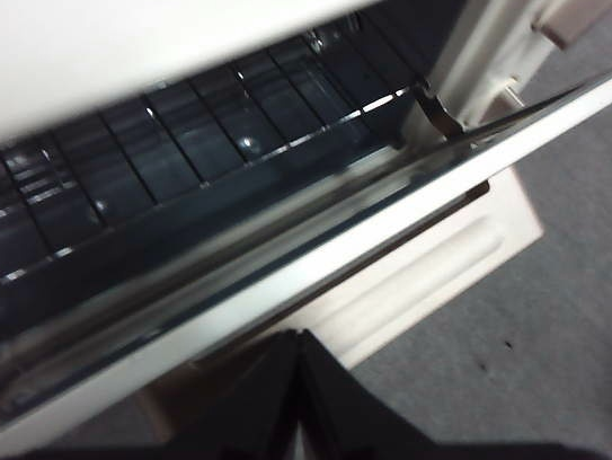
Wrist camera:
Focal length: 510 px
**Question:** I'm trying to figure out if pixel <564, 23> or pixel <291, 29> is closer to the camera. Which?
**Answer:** Pixel <291, 29>.

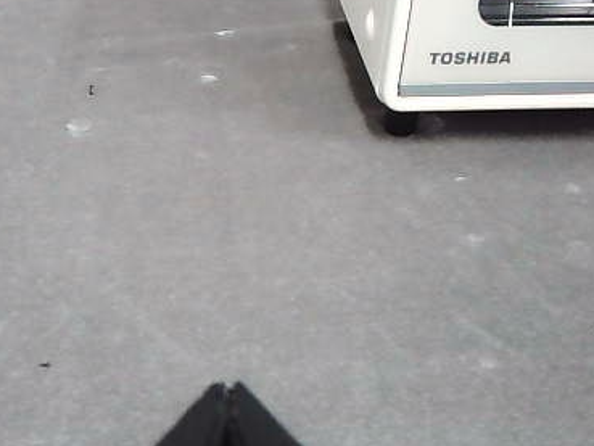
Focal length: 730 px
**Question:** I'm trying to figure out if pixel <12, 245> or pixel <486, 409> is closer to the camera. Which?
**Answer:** Pixel <486, 409>.

